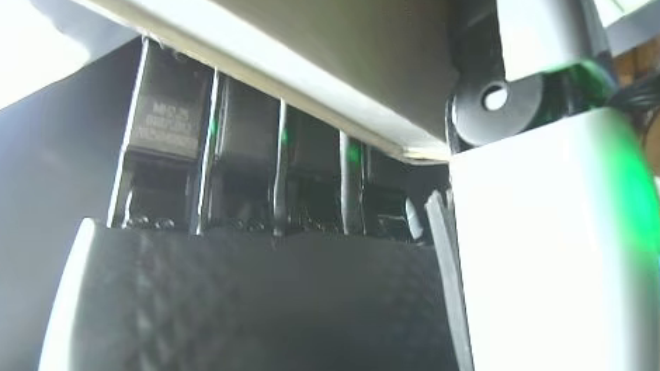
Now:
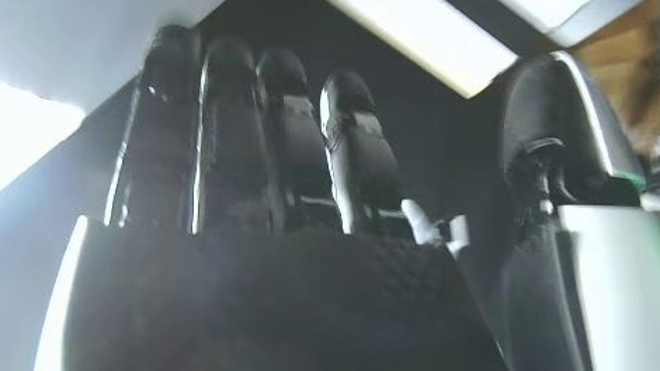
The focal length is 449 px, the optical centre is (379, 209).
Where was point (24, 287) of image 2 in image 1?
out of view
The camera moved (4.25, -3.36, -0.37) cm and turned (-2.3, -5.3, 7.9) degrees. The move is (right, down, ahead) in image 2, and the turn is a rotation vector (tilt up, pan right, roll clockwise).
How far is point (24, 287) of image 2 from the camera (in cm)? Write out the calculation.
Same point in image 1: out of view, so can't triangulate
Depth: about 48.4 cm
